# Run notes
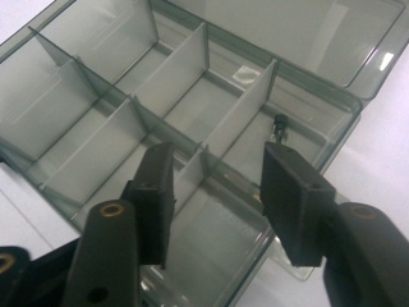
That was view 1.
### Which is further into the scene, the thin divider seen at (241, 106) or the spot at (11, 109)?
The spot at (11, 109).

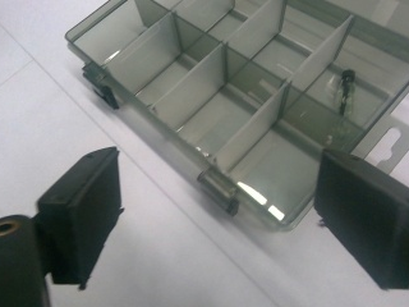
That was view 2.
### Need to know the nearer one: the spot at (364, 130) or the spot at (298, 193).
The spot at (364, 130).

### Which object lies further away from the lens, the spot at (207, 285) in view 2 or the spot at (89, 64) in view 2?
The spot at (89, 64) in view 2.

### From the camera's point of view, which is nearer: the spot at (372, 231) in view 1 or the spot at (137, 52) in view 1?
The spot at (372, 231) in view 1.

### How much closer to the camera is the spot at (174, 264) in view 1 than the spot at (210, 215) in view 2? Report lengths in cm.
2.5 centimeters.

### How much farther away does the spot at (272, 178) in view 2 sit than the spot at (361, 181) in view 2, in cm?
~10.1 centimeters.

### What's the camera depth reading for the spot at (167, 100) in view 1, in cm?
~17.5 centimeters.

